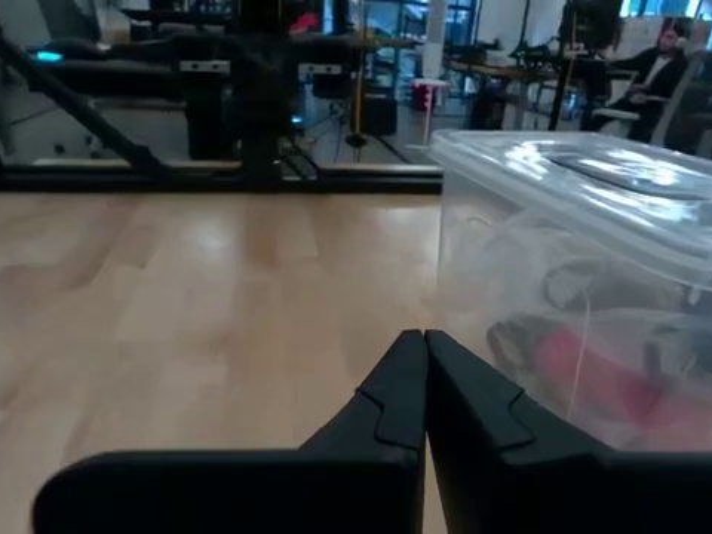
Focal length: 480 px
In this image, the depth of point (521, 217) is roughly 293 millimetres.
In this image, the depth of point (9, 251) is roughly 482 millimetres.
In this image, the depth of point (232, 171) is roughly 718 millimetres.
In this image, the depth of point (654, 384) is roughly 230 millimetres.
